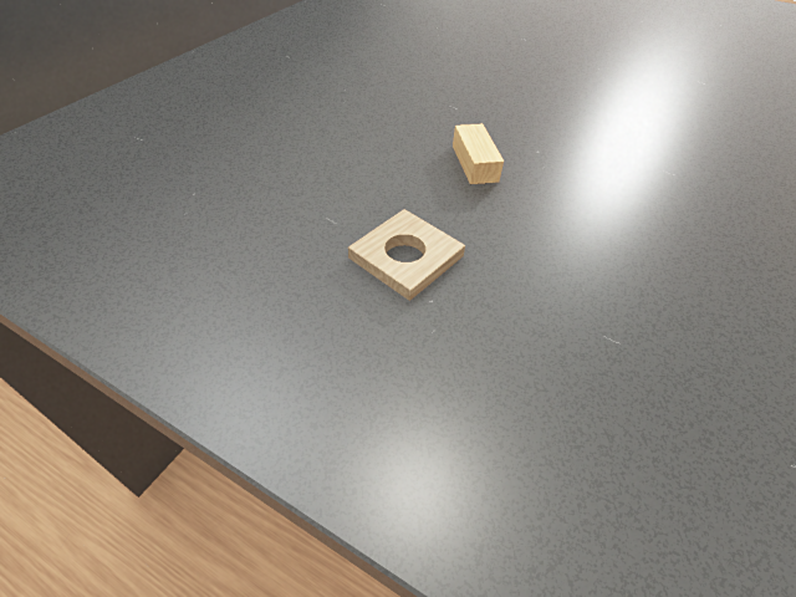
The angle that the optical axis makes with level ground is 49°.
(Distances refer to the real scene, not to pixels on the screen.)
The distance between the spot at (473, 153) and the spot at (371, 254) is 14 cm.
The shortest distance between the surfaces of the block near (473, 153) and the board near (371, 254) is 8 cm.
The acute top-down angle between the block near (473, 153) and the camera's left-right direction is 80°.
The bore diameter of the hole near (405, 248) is 3 cm.
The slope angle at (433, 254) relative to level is 0°.
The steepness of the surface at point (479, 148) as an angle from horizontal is 0°.
